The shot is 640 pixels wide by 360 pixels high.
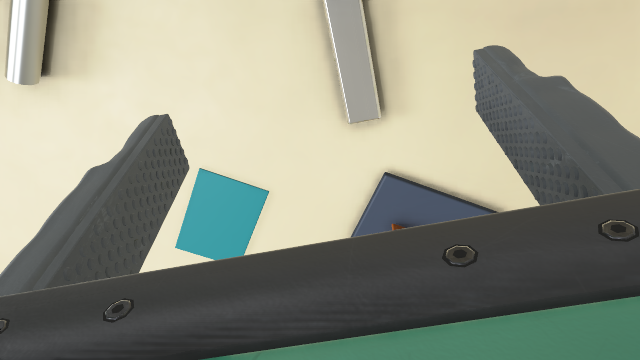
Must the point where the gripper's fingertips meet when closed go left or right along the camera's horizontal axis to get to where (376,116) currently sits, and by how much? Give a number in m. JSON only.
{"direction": "right", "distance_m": 0.045}

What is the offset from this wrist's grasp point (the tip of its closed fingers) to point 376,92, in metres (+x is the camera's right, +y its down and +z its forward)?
(0.044, -0.044, 0.207)

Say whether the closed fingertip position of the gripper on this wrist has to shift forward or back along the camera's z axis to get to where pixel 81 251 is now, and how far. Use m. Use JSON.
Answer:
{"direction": "back", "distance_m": 0.067}

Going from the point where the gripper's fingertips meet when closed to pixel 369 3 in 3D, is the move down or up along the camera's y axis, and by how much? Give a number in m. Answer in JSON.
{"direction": "up", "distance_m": 0.105}

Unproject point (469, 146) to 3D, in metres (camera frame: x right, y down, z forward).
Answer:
(0.128, -0.029, 0.425)

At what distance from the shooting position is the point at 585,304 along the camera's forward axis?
5.7 cm

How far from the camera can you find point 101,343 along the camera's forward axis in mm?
69

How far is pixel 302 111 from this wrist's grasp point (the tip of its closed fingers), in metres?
0.23

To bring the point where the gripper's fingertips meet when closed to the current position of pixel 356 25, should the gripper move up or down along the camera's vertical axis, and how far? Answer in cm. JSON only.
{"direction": "up", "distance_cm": 8.8}

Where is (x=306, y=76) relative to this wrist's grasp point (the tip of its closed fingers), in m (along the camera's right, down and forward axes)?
(-0.012, -0.057, 0.212)

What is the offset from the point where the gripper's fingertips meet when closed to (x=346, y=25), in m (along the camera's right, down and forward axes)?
(0.019, -0.088, 0.180)

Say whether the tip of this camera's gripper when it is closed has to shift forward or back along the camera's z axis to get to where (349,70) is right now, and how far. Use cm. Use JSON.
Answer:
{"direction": "forward", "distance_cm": 19.7}

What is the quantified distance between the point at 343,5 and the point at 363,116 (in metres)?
0.09

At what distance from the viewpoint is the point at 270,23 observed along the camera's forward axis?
0.38m

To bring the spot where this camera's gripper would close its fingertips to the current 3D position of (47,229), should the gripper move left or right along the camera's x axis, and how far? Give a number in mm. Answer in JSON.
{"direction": "left", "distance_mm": 69}

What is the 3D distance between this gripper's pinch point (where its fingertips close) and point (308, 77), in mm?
220

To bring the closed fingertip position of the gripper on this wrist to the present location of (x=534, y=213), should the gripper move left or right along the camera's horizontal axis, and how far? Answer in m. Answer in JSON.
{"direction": "right", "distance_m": 0.030}

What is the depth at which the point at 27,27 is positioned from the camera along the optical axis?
35.8 cm

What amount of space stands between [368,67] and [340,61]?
0.86 inches

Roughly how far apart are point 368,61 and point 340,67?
0.02 m
